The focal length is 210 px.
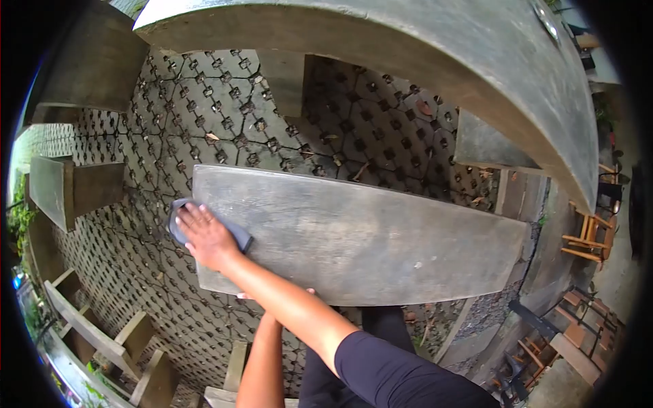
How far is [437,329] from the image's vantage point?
1.26 m

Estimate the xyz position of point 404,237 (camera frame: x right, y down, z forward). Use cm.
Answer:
(18.8, 5.9, 47.4)

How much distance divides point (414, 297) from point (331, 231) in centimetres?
32.6

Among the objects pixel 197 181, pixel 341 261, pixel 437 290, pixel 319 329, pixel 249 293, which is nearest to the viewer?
pixel 319 329

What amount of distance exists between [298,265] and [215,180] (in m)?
0.26

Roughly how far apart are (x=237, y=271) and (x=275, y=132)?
2.193ft

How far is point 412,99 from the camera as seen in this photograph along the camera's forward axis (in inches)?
33.67

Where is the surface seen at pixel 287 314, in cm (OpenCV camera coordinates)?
(-6.2, 16.5, 30.6)

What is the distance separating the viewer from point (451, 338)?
4.173 feet

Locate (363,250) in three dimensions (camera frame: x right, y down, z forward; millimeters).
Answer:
(85, 88, 470)

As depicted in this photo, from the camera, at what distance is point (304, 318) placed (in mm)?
289

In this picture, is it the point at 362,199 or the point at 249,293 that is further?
the point at 362,199

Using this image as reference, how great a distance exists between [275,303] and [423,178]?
0.92m

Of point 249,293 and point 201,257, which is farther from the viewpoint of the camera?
point 201,257

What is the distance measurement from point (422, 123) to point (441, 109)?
15.8 centimetres

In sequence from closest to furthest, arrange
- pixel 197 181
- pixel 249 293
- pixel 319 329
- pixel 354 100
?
pixel 319 329 < pixel 249 293 < pixel 197 181 < pixel 354 100

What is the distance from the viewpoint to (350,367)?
0.22m

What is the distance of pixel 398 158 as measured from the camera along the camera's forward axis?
2.973 feet

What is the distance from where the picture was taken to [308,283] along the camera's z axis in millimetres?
473

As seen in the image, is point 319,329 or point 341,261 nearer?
point 319,329

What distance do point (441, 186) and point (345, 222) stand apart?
783mm

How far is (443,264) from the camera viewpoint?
1.683ft

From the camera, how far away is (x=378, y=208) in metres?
0.44
